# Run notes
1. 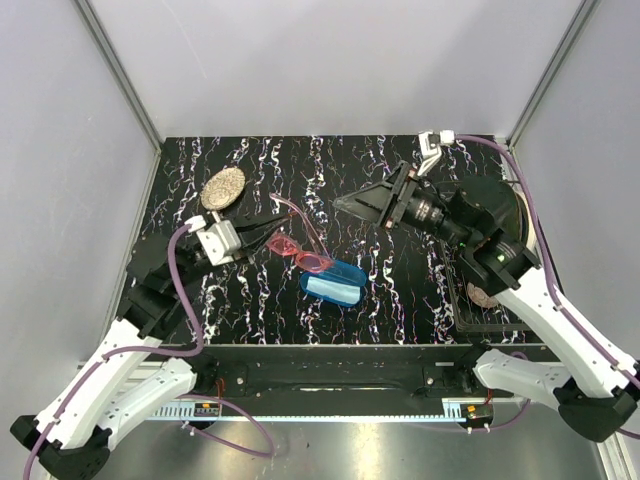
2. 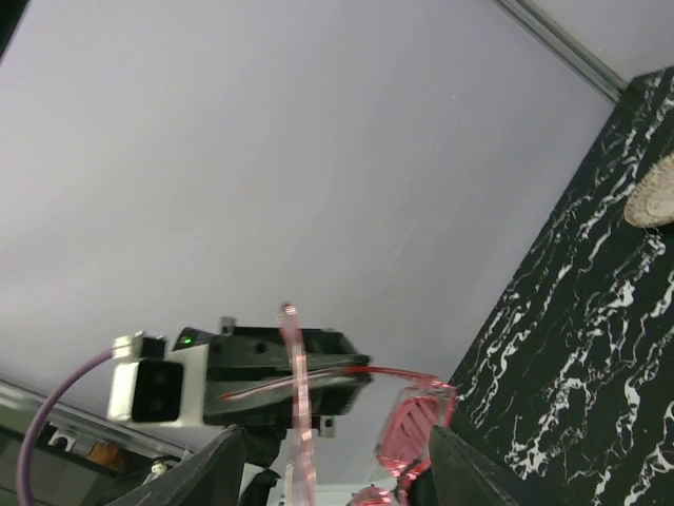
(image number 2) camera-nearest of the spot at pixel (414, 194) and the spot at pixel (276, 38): The spot at pixel (276, 38).
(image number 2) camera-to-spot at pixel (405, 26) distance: 61.1 cm.
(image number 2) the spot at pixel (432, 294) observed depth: 68.1 cm.
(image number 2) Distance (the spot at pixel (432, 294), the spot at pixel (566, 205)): 24.5 cm.
